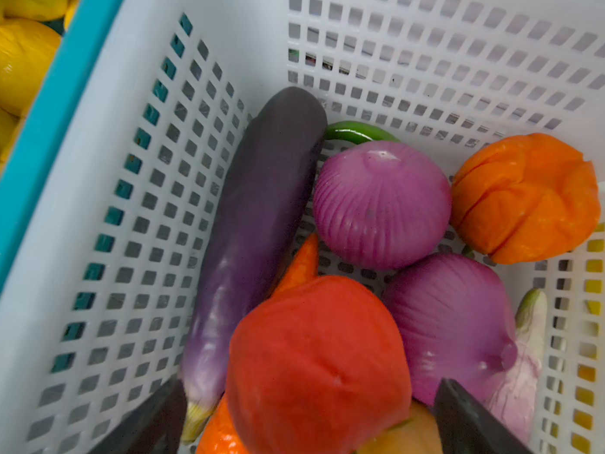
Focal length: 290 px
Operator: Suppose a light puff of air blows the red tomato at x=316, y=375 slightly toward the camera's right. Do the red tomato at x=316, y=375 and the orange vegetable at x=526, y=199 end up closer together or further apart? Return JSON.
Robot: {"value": "closer together"}
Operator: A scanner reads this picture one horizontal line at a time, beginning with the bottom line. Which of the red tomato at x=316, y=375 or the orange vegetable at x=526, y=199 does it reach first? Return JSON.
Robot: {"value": "the red tomato"}
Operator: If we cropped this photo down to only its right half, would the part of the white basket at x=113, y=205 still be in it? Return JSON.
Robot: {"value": "no"}
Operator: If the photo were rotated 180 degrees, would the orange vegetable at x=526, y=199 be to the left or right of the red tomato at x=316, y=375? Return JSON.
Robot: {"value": "left"}
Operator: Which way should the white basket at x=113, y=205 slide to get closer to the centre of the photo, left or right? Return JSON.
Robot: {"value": "right"}
